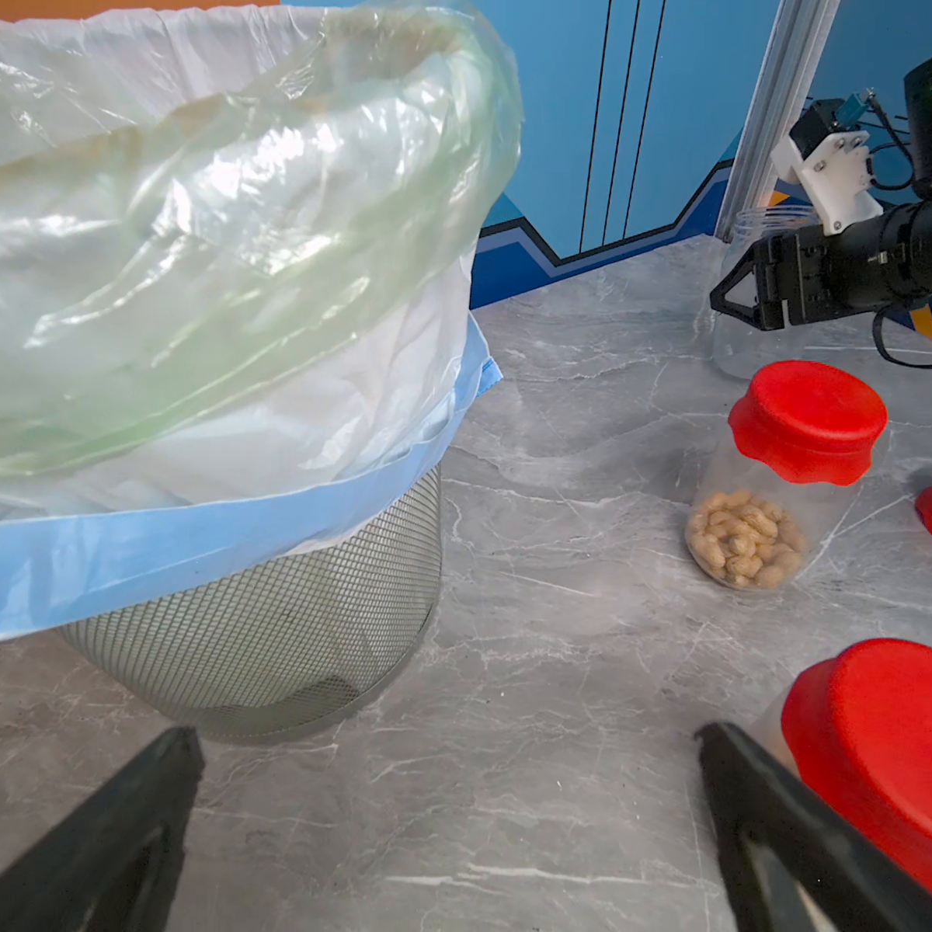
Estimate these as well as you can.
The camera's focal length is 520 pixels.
From the jaws, how far left or right is the red lid seen at 912,742? Answer in cm.
Answer: Right 14.9 centimetres
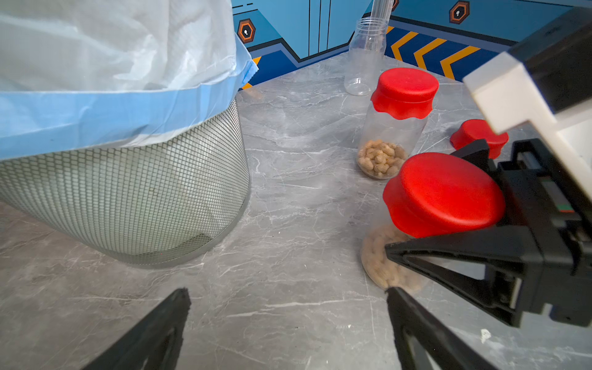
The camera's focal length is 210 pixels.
From the jaws, how far left or right is the jar seen at 399,109? Answer in cm.
Answer: Right 12.9 centimetres
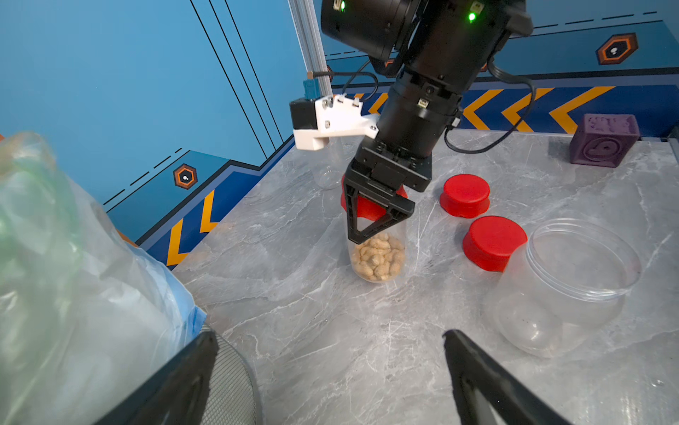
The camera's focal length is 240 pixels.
From the jaws, how far left or right is the jar seen at 571,273? Answer in cm.
Answer: Right 17.9 centimetres
